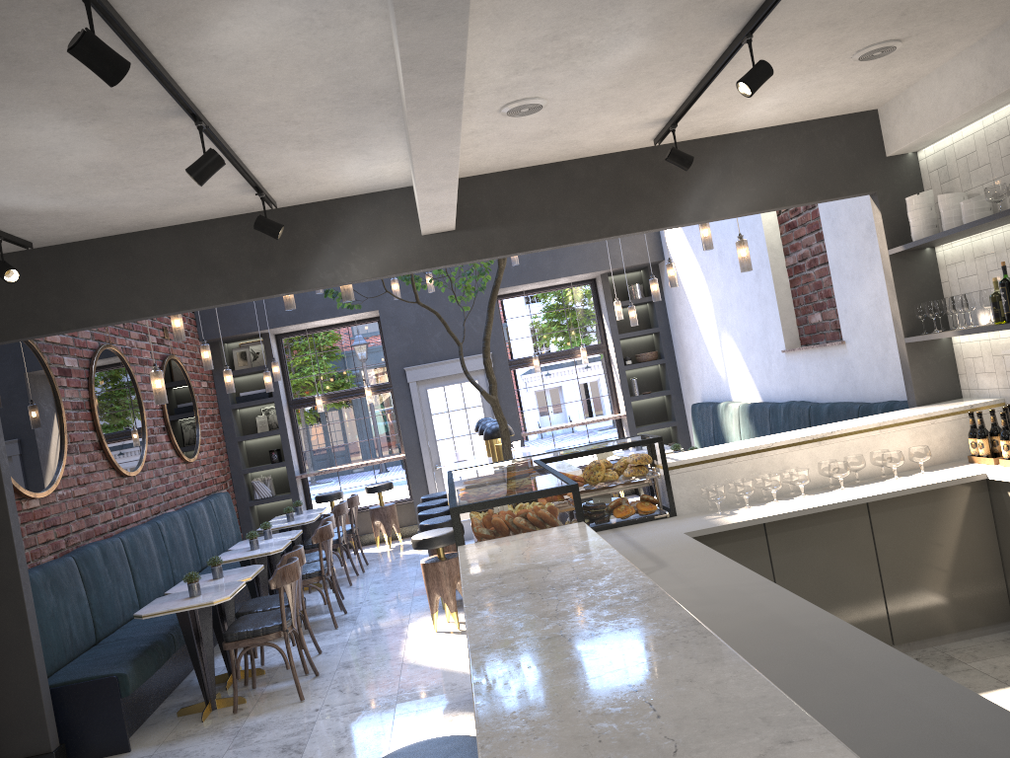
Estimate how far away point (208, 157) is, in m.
3.405
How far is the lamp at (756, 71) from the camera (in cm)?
361.2
